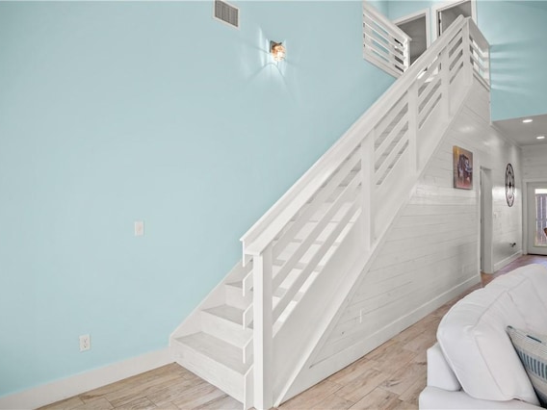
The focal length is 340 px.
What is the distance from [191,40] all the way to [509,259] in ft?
24.8

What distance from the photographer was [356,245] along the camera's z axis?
108 inches

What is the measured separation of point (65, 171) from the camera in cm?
233

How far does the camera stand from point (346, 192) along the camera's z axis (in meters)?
2.57

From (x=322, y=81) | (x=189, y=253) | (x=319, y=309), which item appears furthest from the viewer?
(x=322, y=81)

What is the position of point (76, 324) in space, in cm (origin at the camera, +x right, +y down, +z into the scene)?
(-133, 81, 234)

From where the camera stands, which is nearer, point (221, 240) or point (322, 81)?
point (221, 240)

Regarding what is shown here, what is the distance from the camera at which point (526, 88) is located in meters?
5.59

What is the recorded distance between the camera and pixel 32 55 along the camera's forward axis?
2.21 m

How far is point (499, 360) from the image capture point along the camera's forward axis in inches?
43.3

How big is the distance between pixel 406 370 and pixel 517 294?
114 cm

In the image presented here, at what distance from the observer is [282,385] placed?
7.00ft

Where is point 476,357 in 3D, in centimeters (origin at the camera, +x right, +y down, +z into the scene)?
(66, 49, 110)

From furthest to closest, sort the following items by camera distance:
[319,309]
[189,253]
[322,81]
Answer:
[322,81] > [189,253] > [319,309]

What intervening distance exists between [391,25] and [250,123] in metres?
3.77

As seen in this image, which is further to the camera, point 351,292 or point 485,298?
point 351,292

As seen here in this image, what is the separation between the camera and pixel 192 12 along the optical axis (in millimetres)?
3018

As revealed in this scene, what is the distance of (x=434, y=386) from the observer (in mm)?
1262

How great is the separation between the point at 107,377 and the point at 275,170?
7.74 feet

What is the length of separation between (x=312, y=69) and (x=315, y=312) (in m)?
3.00

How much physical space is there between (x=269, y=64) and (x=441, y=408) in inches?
134

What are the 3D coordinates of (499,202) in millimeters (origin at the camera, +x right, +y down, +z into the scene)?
(4319, -47, 6494)

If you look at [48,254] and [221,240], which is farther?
[221,240]
